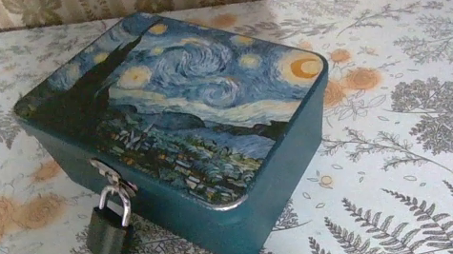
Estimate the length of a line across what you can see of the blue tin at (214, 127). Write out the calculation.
Physical span ≈ 18.4 cm
Endpoints: (74, 57), (303, 172)
Span in pixels = sqrt((303 - 74)^2 + (172 - 57)^2) = 256 px
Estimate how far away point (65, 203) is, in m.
0.276
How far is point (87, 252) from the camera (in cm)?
24.8
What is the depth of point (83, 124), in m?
0.222
